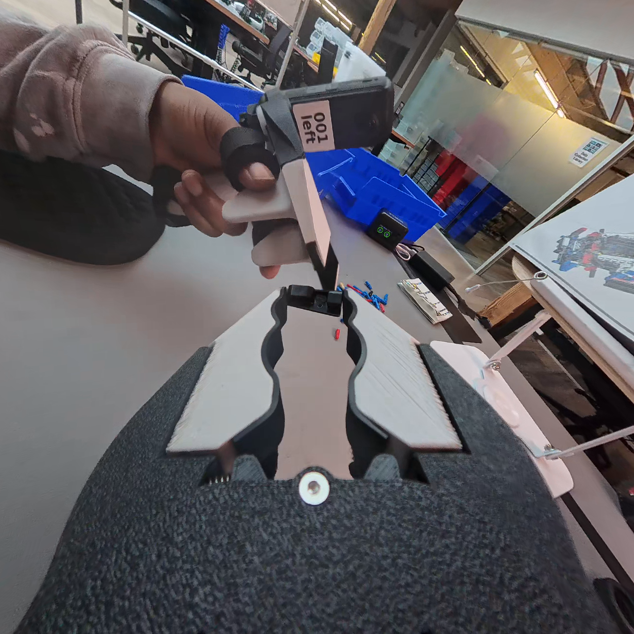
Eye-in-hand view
camera range to the blue bin at (370, 185) (centimetres) = 54.9
camera range to the folded booklet at (423, 301) (centimetres) = 48.6
camera range to pixel (291, 64) (centimetres) = 431.3
camera range to the grey table at (103, 343) (centimetres) = 19.1
camera range to pixel (599, 135) (centimetres) = 297.5
camera range to pixel (11, 50) (centimetres) = 17.7
sensor-to-pixel (472, 263) distance (centimetres) = 414.1
